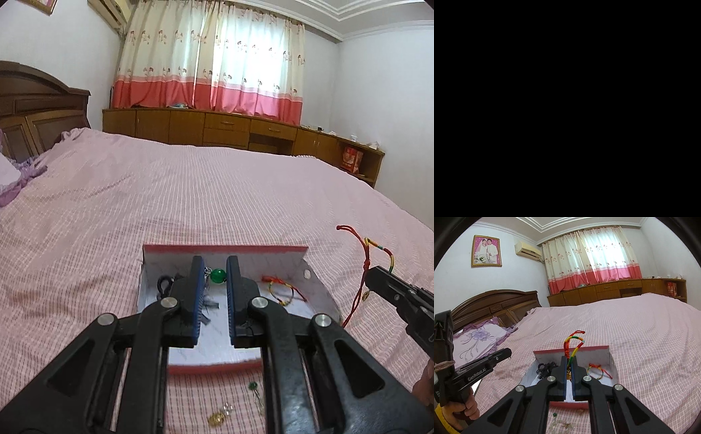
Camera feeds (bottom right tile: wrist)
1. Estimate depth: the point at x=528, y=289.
1.72 metres.
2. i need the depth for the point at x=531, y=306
1.58 metres.
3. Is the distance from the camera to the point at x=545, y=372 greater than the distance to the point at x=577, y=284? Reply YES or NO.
NO.
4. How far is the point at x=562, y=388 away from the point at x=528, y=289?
2.01 metres.
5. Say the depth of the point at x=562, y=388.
0.07 metres.
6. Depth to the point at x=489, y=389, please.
0.29 metres.
